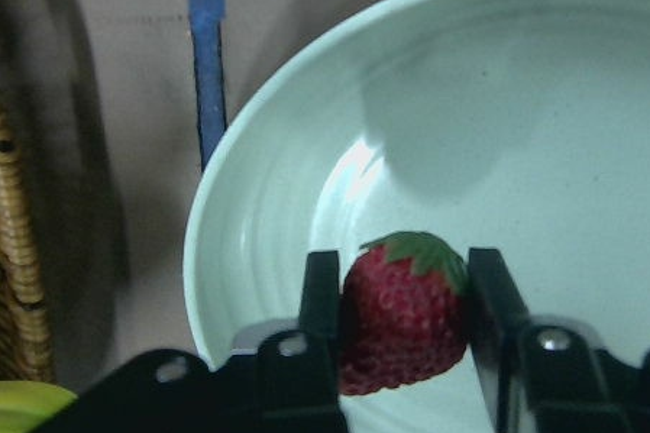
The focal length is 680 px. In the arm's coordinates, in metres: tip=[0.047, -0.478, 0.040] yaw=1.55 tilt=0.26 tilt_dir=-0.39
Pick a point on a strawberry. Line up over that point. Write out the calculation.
Strawberry: at (401, 303)
Spot straight below the gripper: (405, 288)
Offset right in the picture ≈ 0.000 m
Offset up in the picture ≈ 0.011 m, after correcting for the viewing angle (in raw pixels, the point is below the landing spot)
Picture right, in the arm's axes = (cos(yaw), sin(yaw)) = (cos(1.55), sin(1.55)) = (0.021, 1.000)
Picture up, in the arm's axes = (-sin(yaw), cos(yaw)) = (-1.000, 0.021)
Move = offset right · picture right + offset up · picture up = 0.000 · (0.021, 1.000) + 0.011 · (-1.000, 0.021) = (-0.011, 0.000) m
Target = tip + move = (0.047, -0.478) + (-0.011, 0.000) = (0.036, -0.478) m
Length of the move = √((-0.011)² + 0.000²) = 0.011 m
Lined up before the move (within 0.02 m)? 0.011 < 0.02, so yes
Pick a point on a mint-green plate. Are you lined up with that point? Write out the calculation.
Mint-green plate: at (588, 115)
Spot straight below the gripper: (405, 288)
Offset right in the picture ≈ 0.044 m
Offset up in the picture ≈ 0.031 m
Picture right, in the arm's axes = (cos(yaw), sin(yaw)) = (cos(1.55), sin(1.55)) = (0.021, 1.000)
Picture up, in the arm's axes = (-sin(yaw), cos(yaw)) = (-1.000, 0.021)
Move = offset right · picture right + offset up · picture up = 0.044 · (0.021, 1.000) + 0.031 · (-1.000, 0.021) = (-0.030, 0.045) m
Target = tip + move = (0.047, -0.478) + (-0.030, 0.045) = (0.017, -0.433) m
Length of the move = √((-0.030)² + 0.045²) = 0.054 m
Lined up (within 0.02 m)? 0.054 ≥ 0.02, so no
